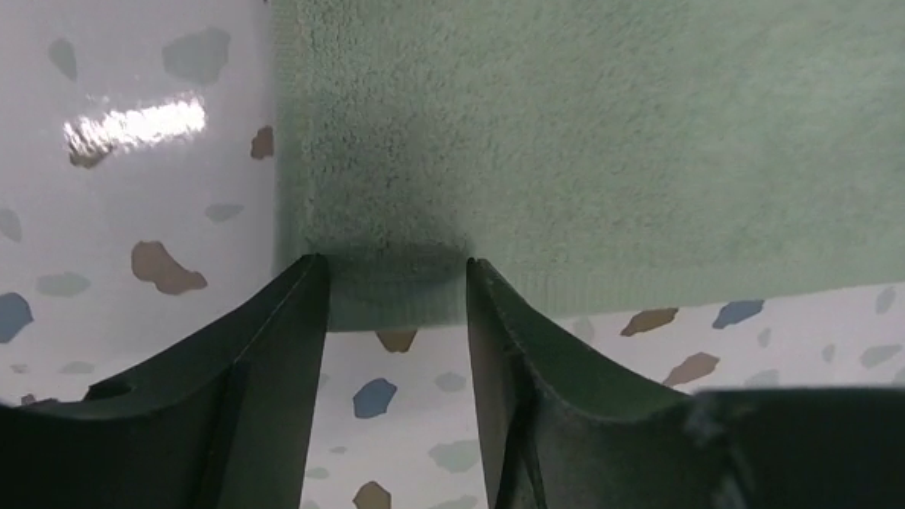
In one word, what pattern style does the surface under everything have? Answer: Terrazzo
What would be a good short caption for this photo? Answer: Gripper poised over a green towel
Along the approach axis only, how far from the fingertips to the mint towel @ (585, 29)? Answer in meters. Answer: 0.039 m
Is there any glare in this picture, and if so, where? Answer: Yes, a bright reflection at upper left
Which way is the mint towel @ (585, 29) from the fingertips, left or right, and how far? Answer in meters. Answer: right: 0.046 m
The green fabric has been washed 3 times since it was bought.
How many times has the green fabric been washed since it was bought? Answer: It has been washed 3 times.
